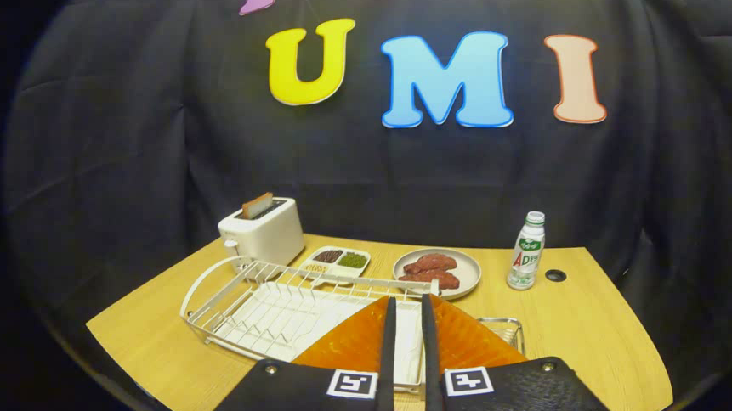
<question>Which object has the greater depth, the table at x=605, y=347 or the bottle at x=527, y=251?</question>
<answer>the bottle</answer>
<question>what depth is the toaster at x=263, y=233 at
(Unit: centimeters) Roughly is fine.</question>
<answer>63 centimeters</answer>
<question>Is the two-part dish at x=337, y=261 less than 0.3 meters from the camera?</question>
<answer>no</answer>
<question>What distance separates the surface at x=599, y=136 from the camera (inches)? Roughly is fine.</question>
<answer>22 inches</answer>
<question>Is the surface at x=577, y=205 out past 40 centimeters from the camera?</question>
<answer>yes</answer>
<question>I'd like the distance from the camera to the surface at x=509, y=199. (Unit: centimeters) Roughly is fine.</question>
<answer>70 centimeters</answer>
